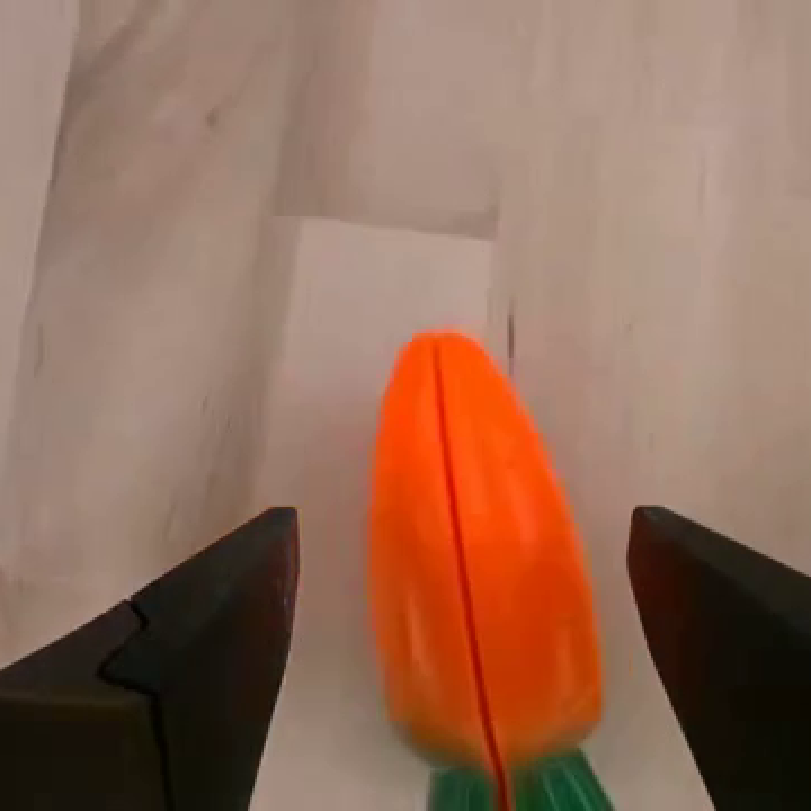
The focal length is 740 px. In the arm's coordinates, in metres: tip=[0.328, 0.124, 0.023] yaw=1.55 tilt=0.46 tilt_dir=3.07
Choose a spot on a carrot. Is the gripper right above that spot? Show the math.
Carrot: at (485, 562)
Spot straight below the gripper: (472, 532)
Error right in the picture ≈ 0.002 m
Error up in the picture ≈ -0.004 m
Picture right, in the arm's axes = (cos(yaw), sin(yaw)) = (cos(1.55), sin(1.55)) = (0.021, 1.000)
Picture up, in the arm's axes = (-sin(yaw), cos(yaw)) = (-1.000, 0.021)
Move = error right × picture right + error up × picture up = 0.002 × (0.021, 1.000) + (-0.004) × (-1.000, 0.021) = (0.004, 0.002) m
New position = tip + move = (0.328, 0.124) + (0.004, 0.002) = (0.332, 0.126) m
Distance to move = √(0.004² + 0.002²) = 0.004 m
Lined up (within 0.02 m)? 0.004 < 0.02, so yes
